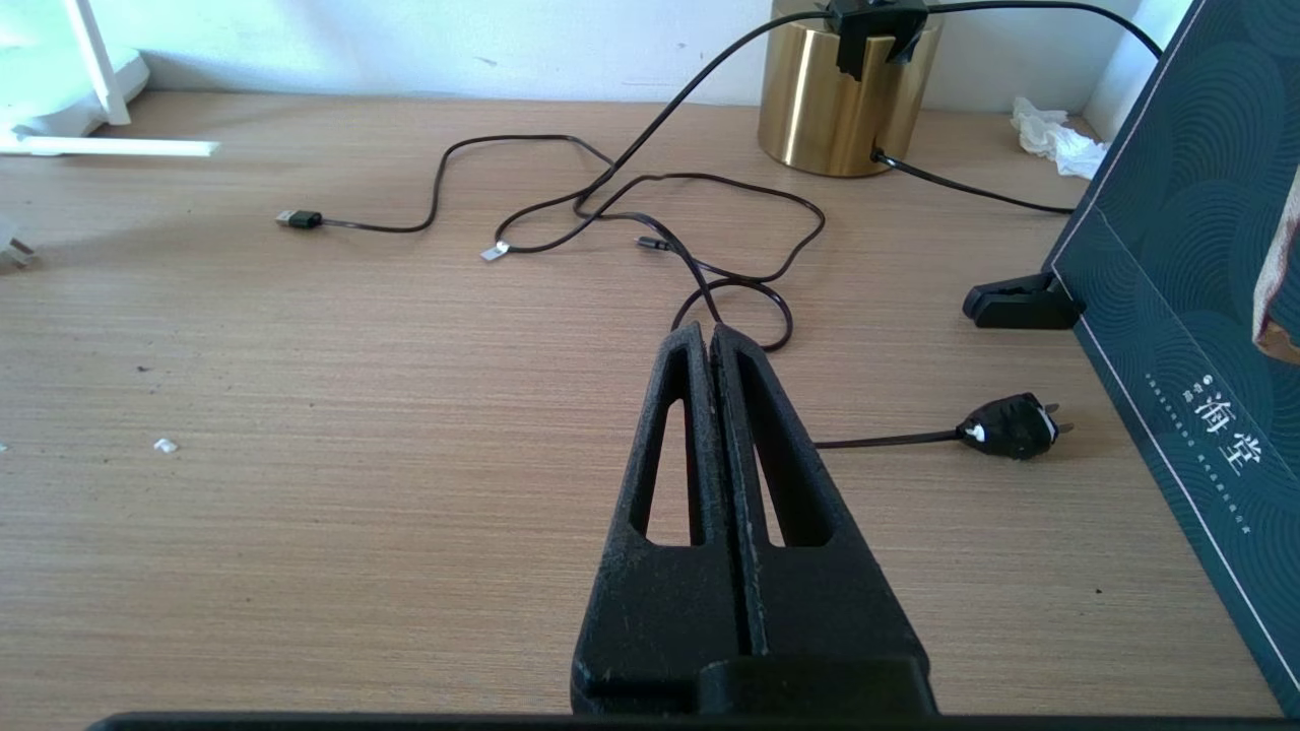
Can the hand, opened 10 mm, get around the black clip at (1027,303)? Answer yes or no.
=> no
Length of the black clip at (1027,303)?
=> approx. 71 mm
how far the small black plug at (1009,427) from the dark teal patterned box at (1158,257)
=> approx. 121 mm
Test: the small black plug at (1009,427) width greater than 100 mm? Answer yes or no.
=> no
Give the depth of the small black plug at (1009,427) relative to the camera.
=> approx. 342 mm
